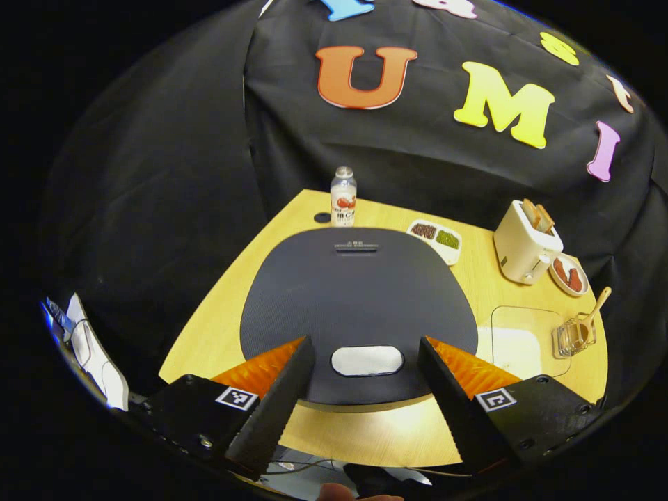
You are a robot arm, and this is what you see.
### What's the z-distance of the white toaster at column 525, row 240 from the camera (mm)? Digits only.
367

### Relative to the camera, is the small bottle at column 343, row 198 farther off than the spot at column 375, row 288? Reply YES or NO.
YES

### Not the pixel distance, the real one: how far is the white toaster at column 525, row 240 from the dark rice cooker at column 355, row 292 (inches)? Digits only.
17.7

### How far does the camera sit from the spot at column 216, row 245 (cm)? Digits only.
79.2

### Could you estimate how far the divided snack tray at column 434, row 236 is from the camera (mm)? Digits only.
560

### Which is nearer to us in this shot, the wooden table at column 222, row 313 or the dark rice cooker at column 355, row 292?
dark rice cooker

